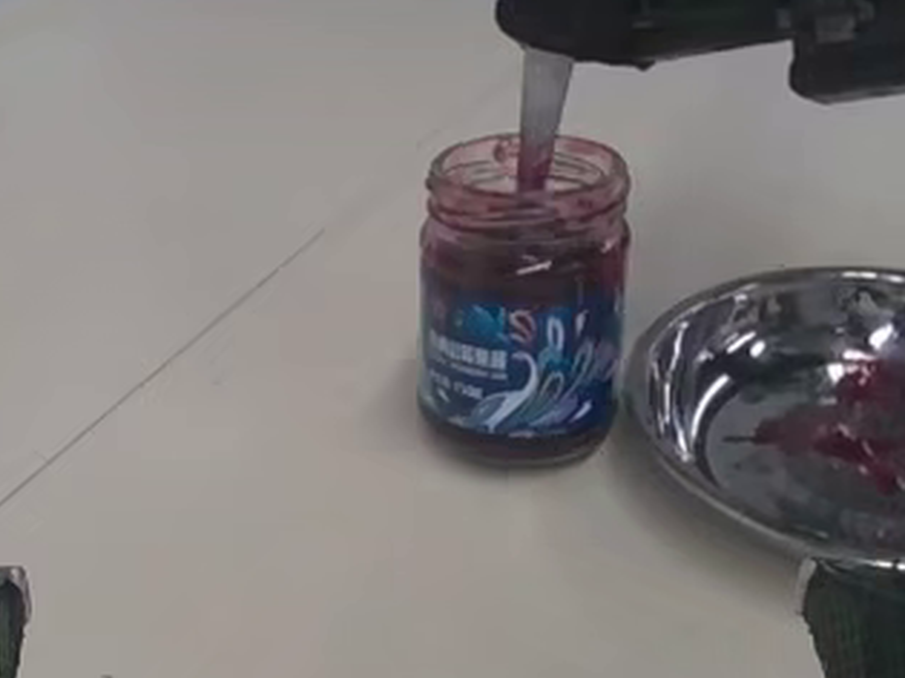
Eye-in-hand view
the open jam jar near [524, 297] measured width - 52 mm
the spoon near [541, 99] camera range - 279 mm
